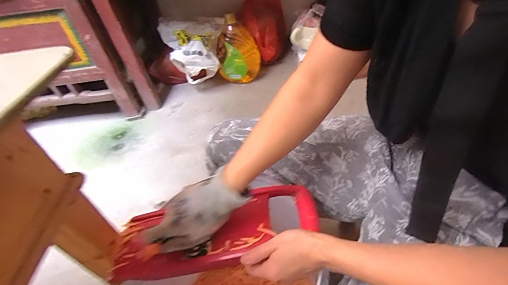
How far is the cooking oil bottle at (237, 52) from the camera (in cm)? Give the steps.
Edges: (233, 13), (233, 82)
Physical size ≈ 35.7 cm
Size in pixels = 82 − 13 = 69 px
Focal length ≈ 270 px
Depth = focal length × physical size / size in pixels = 270 × 35.7 / 69 = 139.7 cm
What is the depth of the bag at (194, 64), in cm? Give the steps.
Edges: (179, 70), (215, 50)
Physical size ≈ 20.2 cm
Size in pixels = √((215 − 179)² + (70 − 50)²) = 41 px
Depth = focal length × physical size / size in pixels = 270 × 20.2 / 41 = 133.0 cm
